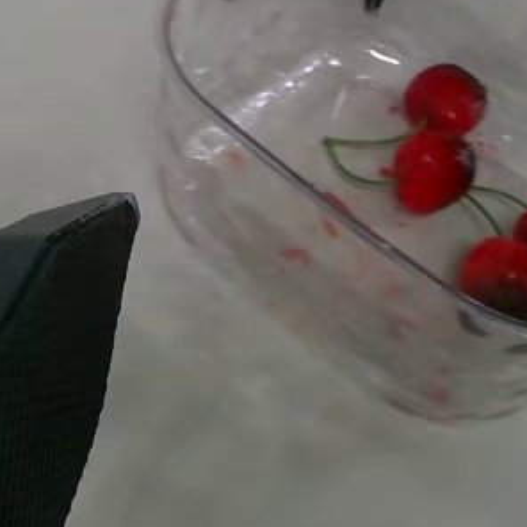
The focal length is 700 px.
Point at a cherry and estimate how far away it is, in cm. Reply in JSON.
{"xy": [445, 100], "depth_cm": 26.0}
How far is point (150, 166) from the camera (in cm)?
22.3
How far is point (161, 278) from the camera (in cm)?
20.2
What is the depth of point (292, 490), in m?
0.173
